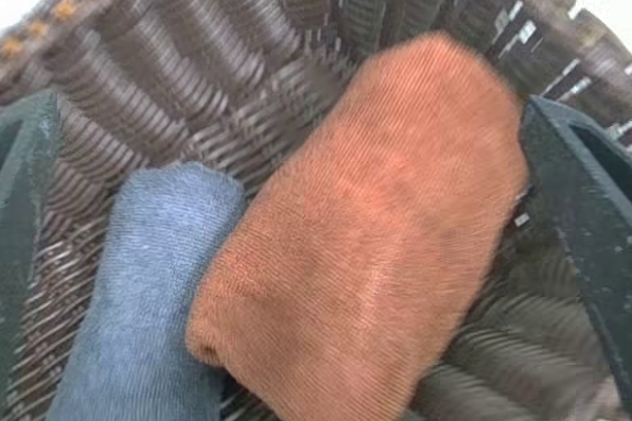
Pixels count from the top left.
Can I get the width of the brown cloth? 7.4 cm
